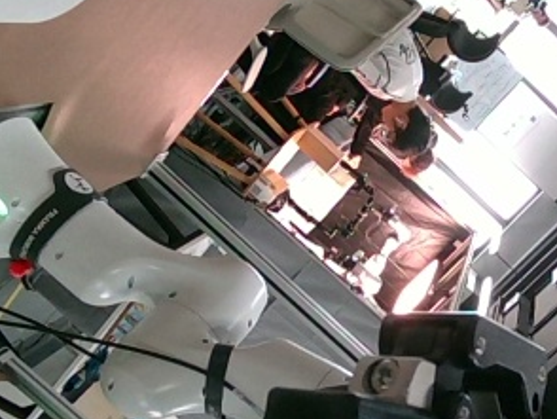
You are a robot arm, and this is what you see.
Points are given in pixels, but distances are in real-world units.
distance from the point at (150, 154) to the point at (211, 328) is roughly 74.9 cm
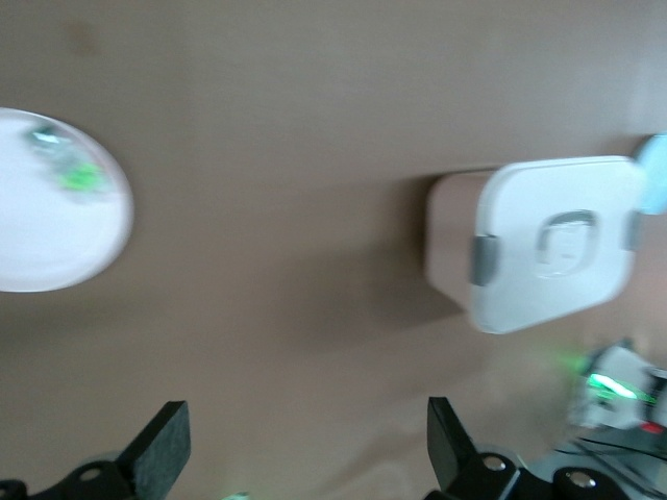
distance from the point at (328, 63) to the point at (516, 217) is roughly 31.6 cm
